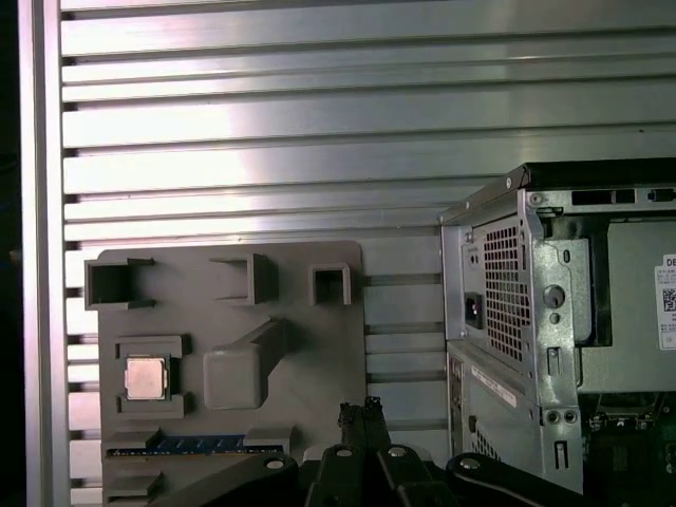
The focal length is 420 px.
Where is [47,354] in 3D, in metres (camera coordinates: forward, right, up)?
(0.352, -0.248, -0.082)

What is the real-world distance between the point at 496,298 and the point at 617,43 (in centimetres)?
26.3

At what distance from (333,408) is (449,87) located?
0.28 meters

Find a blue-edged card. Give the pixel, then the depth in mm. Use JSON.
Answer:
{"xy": [181, 449], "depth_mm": 318}

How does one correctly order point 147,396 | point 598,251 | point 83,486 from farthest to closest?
point 83,486
point 147,396
point 598,251

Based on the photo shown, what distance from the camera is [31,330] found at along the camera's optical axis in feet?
1.15

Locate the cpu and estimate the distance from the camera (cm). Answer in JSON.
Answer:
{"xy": [146, 376], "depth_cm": 32.8}

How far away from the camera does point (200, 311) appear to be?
34.2 centimetres

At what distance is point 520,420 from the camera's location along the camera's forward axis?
7.47 inches

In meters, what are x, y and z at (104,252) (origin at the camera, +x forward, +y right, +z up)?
(0.348, -0.197, 0.005)

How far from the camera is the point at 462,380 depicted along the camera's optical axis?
28.8 centimetres

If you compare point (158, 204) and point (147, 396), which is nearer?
point (147, 396)

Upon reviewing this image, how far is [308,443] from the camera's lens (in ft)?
1.11

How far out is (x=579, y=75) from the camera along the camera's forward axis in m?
0.35

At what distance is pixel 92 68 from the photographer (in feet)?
1.17

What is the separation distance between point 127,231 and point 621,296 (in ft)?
1.15

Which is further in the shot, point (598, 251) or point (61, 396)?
point (61, 396)

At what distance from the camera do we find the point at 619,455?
31.9 centimetres

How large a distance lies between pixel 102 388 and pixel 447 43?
1.336 feet
